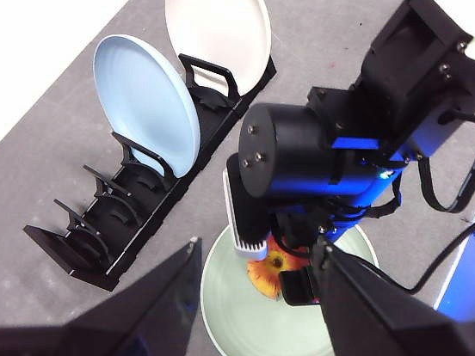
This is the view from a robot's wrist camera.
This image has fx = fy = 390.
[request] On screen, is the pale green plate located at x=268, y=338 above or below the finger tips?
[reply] Below.
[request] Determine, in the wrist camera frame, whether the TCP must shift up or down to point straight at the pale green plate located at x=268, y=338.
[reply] Down.
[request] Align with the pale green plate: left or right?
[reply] Right.
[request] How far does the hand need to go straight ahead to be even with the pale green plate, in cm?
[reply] ~22.3 cm.
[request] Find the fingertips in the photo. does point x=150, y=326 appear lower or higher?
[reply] Lower.
